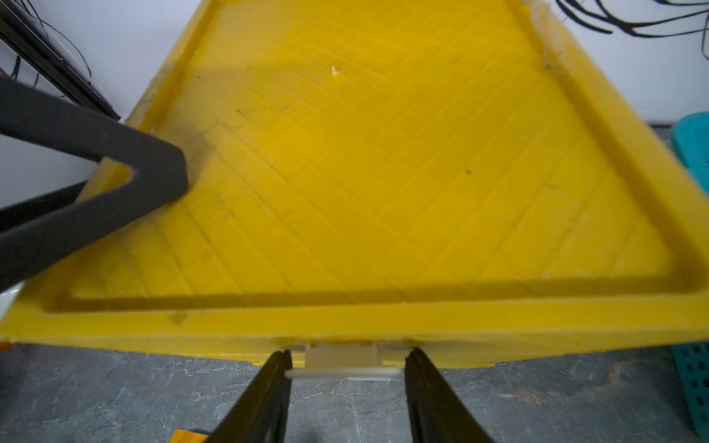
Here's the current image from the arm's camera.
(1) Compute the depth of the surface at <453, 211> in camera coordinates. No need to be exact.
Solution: Its depth is about 0.07 m.
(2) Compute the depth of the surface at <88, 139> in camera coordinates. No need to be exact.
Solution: Its depth is about 0.07 m.
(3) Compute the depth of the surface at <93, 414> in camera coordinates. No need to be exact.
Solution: Its depth is about 0.26 m.
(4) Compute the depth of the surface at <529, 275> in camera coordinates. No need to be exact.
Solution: Its depth is about 0.06 m.
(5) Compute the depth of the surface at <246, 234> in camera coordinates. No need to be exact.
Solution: Its depth is about 0.08 m.
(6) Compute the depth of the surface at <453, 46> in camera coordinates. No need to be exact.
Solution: Its depth is about 0.10 m.
